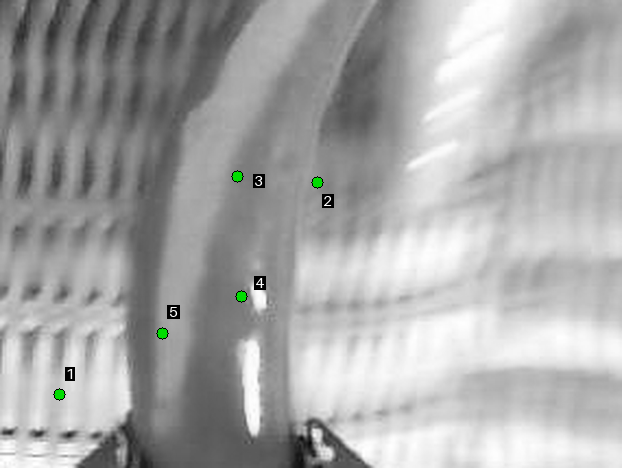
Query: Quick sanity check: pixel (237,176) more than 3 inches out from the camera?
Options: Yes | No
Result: Yes
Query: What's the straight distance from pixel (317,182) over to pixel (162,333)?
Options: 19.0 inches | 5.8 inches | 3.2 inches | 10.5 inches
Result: 3.2 inches
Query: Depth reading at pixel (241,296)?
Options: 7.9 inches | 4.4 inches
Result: 4.4 inches
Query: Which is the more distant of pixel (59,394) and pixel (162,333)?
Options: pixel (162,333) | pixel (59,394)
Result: pixel (59,394)
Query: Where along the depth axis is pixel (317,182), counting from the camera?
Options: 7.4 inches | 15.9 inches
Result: 7.4 inches
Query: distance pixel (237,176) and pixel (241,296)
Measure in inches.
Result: 0.6 inches
